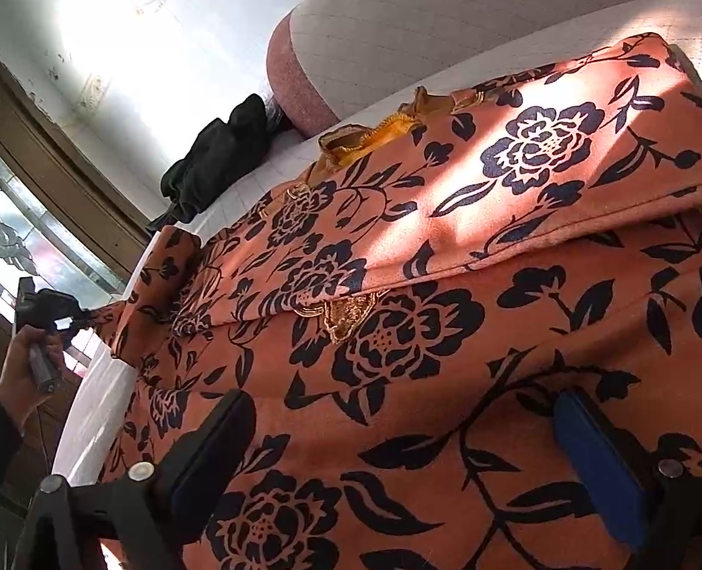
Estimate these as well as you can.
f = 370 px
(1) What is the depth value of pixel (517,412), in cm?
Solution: 10.1 cm
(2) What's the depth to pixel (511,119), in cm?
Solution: 19.8 cm
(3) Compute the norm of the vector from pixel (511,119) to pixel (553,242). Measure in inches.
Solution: 4.3 in
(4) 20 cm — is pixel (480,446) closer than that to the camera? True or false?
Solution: true
